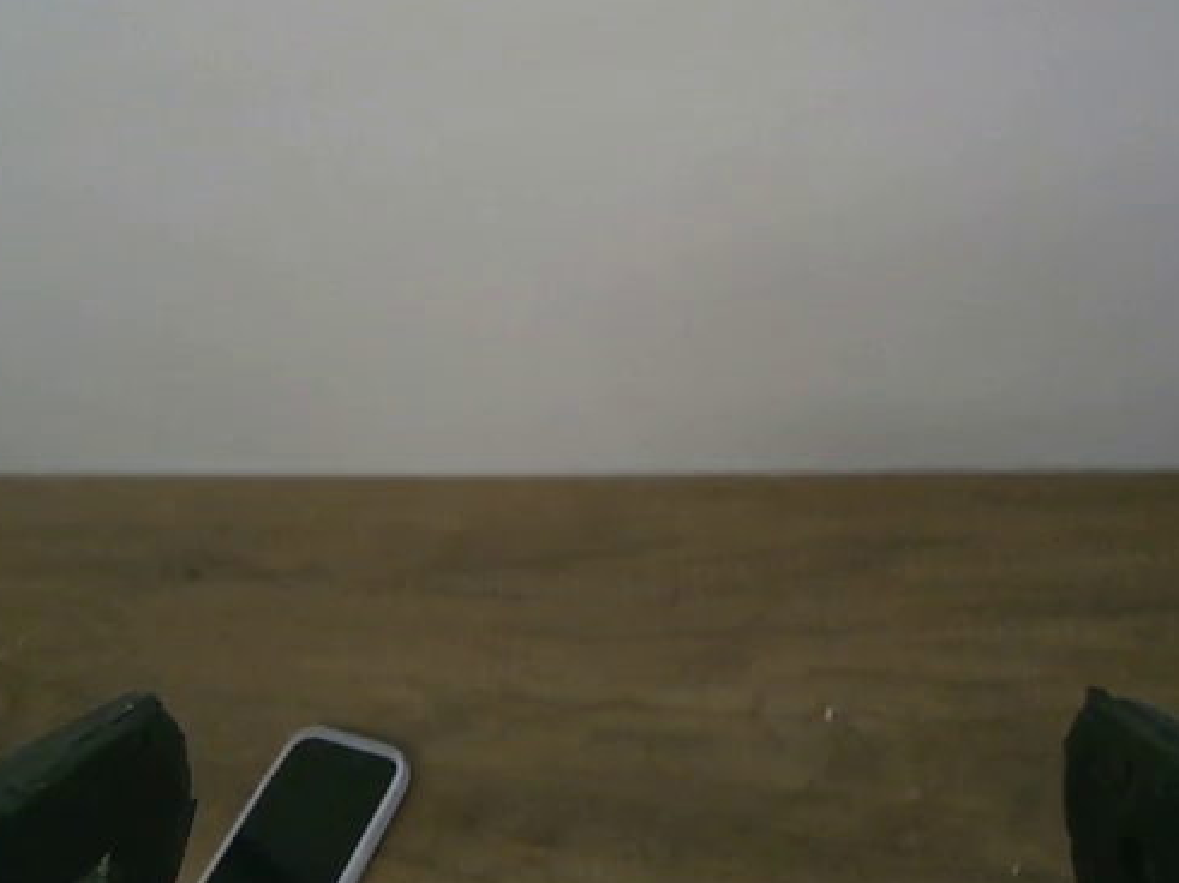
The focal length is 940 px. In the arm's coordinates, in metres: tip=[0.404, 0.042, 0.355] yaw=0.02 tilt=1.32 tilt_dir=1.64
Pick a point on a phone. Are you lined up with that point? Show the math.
Phone: at (279, 867)
Going straight down, the gripper lands: below the picture
Gap right in the picture: about -0.237 m
Gap up in the picture: about 0.156 m
Picture right, in the arm's axes = (cos(yaw), sin(yaw)) = (cos(0.02), sin(0.02)) = (1.000, 0.020)
Picture up, in the arm's axes = (-sin(yaw), cos(yaw)) = (-0.020, 1.000)
Move = gap right * picture right + gap up * picture up = -0.237 * (1.000, 0.020) + 0.156 * (-0.020, 1.000) = (-0.240, 0.151) m
New position = tip + move = (0.404, 0.042) + (-0.240, 0.151) = (0.164, 0.193) m
Length of the move = sqrt((-0.240)^2 + 0.151^2) = 0.284 m
Lined up (within 0.02 m)? 0.284 >= 0.02, so no
